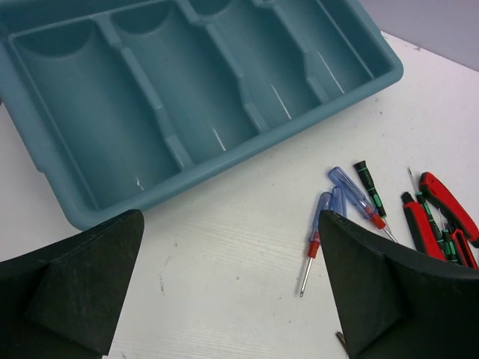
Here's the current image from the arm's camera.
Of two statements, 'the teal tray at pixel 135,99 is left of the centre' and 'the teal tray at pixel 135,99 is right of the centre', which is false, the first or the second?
The second
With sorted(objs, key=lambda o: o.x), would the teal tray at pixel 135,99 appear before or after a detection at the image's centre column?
Before
